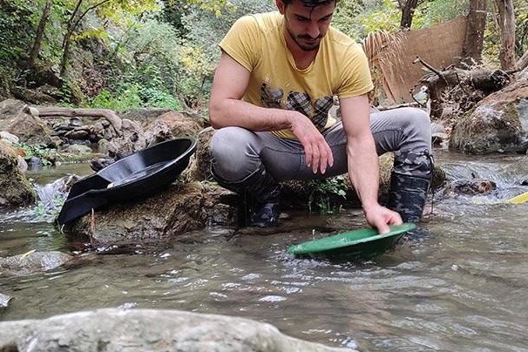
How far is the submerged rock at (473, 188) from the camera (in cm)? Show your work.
Edge pixels: (444, 189), (496, 186)
Actual size ≈ 40.0 cm
Size in pixels = sqrt((496 - 444)^2 + (189 - 186)^2) = 52 px
Focal length ≈ 550 px
Distance = focal length * actual size / size in pixels = 550 * 40.0 / 52 = 423.1 cm
